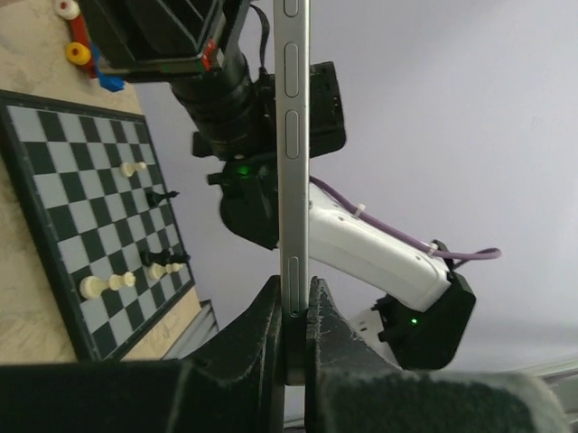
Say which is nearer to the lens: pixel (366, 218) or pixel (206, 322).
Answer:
pixel (366, 218)
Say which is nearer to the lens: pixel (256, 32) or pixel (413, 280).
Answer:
pixel (413, 280)
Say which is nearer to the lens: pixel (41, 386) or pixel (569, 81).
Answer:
pixel (41, 386)
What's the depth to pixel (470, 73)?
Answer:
approximately 0.702 m
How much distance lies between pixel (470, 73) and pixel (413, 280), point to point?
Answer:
approximately 0.506 m
